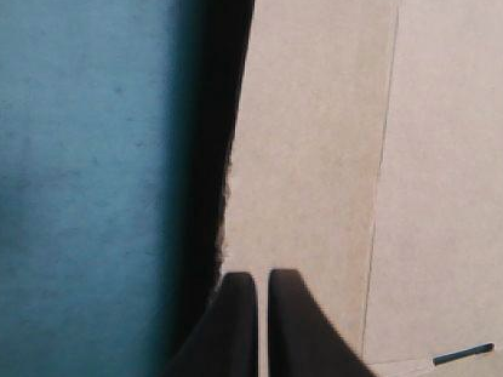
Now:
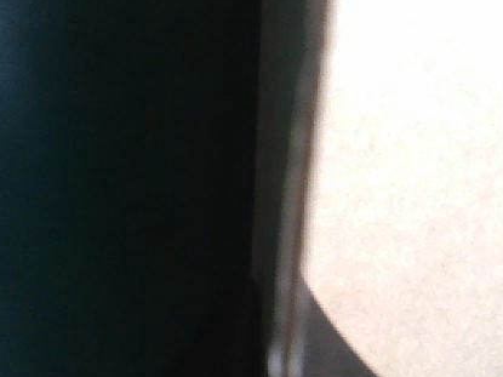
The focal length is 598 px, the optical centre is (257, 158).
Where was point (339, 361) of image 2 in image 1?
on the gripper
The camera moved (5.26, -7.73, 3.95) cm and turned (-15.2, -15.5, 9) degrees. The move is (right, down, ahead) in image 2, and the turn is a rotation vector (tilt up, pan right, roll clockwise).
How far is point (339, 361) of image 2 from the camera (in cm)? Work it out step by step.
Same point in image 1: it moves with the camera, so can't triangulate
Estimated depth ≈ 8.3 cm
